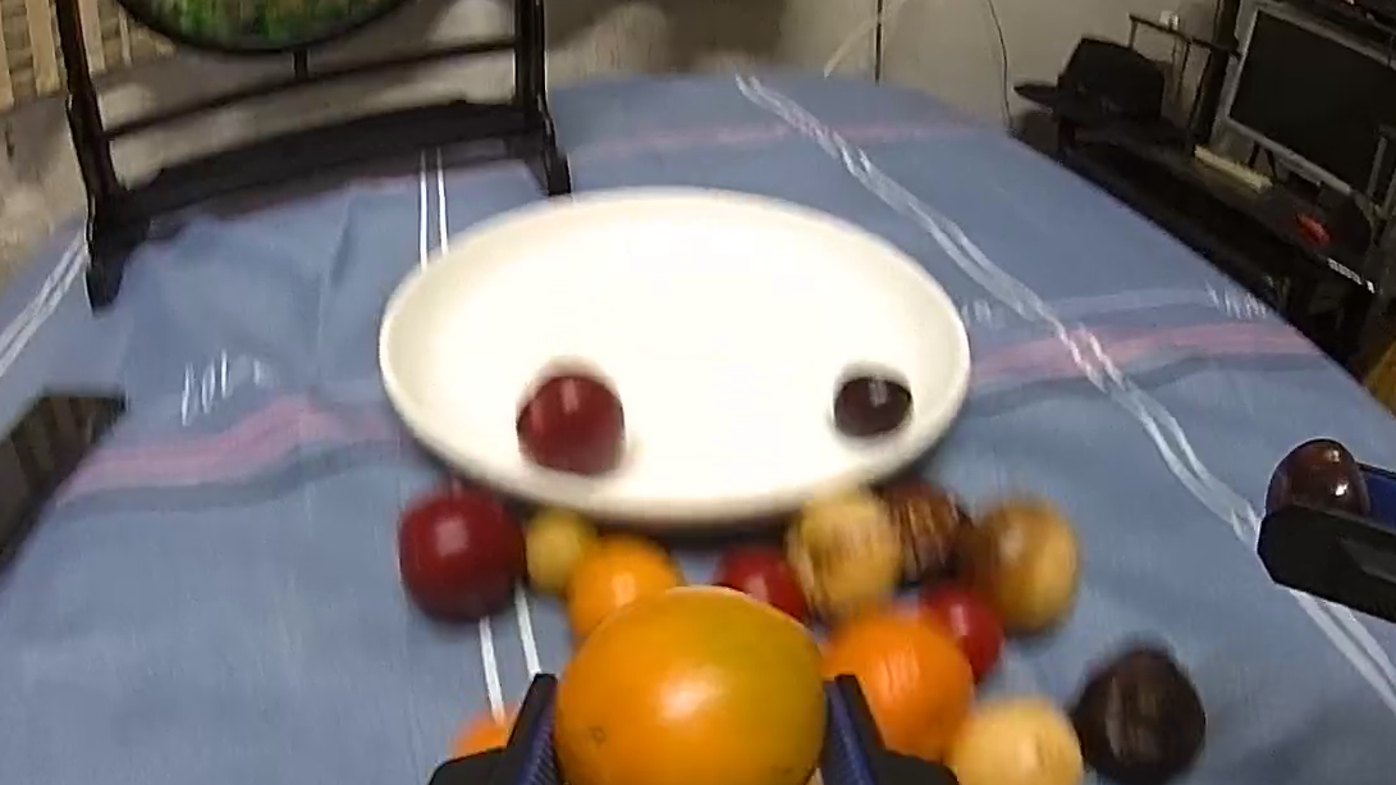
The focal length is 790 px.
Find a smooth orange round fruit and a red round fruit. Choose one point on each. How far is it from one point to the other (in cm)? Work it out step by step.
Smooth orange round fruit: pixel (694, 699), depth ≈ 9.5 cm
Red round fruit: pixel (460, 538), depth ≈ 23.0 cm
Difference across the image ≈ 7.1 cm
Depth difference = 23.0 - 9.5 = 13.5 cm
Distance = √(difference across the image² + depth difference²) = √(7.1² + 13.5²) = 15.3 cm
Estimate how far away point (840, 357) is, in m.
0.35
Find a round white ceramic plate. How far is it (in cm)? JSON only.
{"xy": [723, 313], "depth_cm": 38.2}
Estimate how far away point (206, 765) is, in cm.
19.5
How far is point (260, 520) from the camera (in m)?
0.27
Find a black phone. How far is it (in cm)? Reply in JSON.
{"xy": [12, 469], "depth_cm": 27.7}
